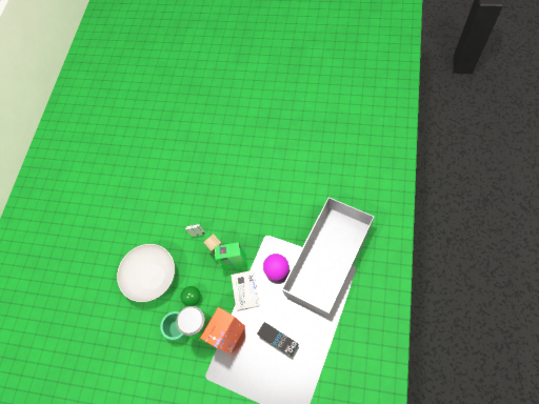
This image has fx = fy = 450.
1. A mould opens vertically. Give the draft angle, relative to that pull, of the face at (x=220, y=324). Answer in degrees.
90 deg.
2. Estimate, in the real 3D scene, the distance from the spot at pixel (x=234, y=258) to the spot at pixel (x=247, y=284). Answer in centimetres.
7.9 centimeters.
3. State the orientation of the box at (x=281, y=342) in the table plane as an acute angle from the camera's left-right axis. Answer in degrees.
32 deg.
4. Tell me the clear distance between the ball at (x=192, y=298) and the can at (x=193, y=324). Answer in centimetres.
2.7 centimeters.
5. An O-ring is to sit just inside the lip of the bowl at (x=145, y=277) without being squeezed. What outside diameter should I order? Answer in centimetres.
12.4 centimeters.
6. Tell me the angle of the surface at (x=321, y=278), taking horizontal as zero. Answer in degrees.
0 deg.
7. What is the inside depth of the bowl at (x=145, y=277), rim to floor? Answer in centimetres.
4.1 centimeters.
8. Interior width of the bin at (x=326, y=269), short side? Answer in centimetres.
10.1 centimeters.
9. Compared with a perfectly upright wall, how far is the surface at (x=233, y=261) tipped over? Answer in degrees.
1 deg.
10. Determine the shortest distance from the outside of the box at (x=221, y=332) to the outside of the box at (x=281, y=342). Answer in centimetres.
3.3 centimeters.
